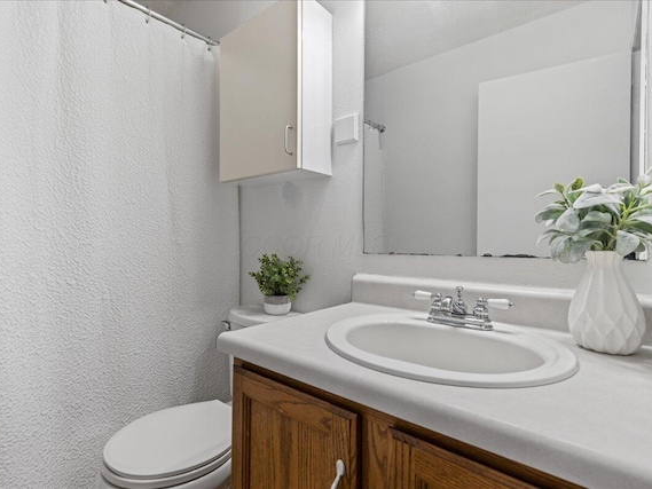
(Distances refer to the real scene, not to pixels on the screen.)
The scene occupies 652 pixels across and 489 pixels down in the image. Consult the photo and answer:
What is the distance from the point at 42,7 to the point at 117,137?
1.35 feet

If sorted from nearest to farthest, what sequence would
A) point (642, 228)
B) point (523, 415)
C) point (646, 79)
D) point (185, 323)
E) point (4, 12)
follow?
point (523, 415)
point (642, 228)
point (646, 79)
point (4, 12)
point (185, 323)

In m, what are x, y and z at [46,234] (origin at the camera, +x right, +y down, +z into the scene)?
(-0.87, -0.03, 1.03)

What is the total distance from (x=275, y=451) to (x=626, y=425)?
1.83 ft

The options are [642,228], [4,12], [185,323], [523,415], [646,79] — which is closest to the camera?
[523,415]

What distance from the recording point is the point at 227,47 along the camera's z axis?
1.30 meters

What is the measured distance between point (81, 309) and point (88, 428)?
403 mm

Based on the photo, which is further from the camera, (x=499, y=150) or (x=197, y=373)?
(x=197, y=373)

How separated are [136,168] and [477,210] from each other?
3.87 ft

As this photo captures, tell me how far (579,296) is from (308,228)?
872mm

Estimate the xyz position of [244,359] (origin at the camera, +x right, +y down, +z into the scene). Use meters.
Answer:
(-0.18, 0.25, 0.72)

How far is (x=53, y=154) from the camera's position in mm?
1043

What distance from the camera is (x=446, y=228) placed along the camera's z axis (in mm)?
1031

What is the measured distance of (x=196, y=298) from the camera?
4.68 ft

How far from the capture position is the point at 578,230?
67 centimetres

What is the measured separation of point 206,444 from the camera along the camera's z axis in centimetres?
97

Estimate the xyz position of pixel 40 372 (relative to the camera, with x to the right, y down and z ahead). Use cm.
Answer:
(-88, 39, 101)

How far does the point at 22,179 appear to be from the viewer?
0.98 meters

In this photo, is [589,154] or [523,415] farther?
[589,154]

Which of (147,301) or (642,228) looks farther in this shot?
(147,301)

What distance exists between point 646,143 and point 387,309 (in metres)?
0.72

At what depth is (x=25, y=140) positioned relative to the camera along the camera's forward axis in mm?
986

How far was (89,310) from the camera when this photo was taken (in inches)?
44.1
